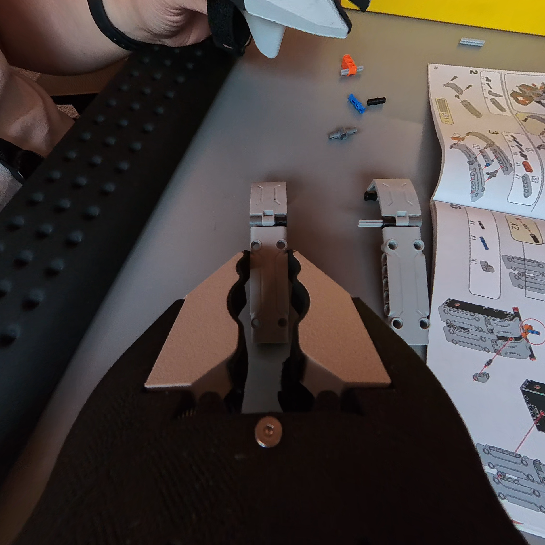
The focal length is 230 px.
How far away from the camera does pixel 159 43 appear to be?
0.23 meters

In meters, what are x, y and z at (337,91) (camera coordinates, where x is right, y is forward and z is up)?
(0.065, 0.230, 0.183)

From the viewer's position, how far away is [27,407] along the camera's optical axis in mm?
128

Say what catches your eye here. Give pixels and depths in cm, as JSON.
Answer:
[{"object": "grey connector", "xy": [342, 133], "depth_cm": 20.0}, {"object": "blue pin", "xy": [356, 103], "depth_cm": 21.6}, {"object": "black studded mat", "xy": [88, 176], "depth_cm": 17.2}, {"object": "orange connector", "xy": [349, 65], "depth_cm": 23.3}, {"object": "black pin", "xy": [375, 101], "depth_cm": 21.6}]

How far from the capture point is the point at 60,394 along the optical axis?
13.9 centimetres

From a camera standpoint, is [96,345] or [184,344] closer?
[184,344]

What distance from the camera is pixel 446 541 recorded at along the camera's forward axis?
3.7 cm

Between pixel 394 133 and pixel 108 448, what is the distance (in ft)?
0.89

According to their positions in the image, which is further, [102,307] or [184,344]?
[102,307]

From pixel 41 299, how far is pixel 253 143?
7.66 inches

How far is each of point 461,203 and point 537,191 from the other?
47 mm

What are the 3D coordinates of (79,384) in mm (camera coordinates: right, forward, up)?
(-118, 140, -68)

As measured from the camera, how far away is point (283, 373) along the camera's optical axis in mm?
139

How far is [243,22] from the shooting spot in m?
0.16

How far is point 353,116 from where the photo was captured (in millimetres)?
217

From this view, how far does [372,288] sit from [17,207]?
0.26 meters

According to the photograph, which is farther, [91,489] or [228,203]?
[228,203]

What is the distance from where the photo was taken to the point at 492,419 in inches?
4.92
